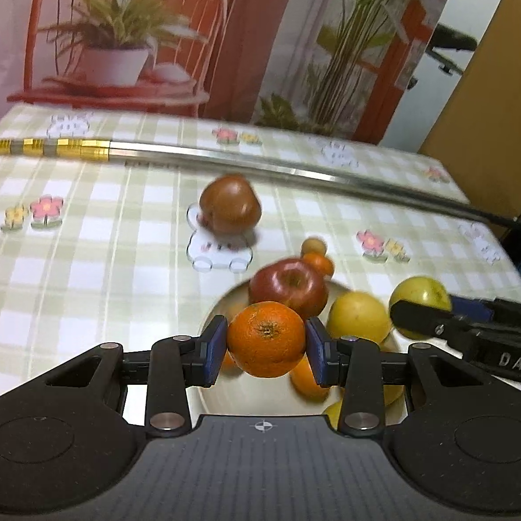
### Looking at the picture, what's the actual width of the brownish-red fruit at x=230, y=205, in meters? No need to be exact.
about 0.06m

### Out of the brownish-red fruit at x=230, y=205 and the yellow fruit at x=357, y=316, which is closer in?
the yellow fruit

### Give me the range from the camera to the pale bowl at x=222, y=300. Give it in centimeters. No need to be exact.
about 29cm

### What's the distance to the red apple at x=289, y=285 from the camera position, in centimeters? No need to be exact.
about 28cm

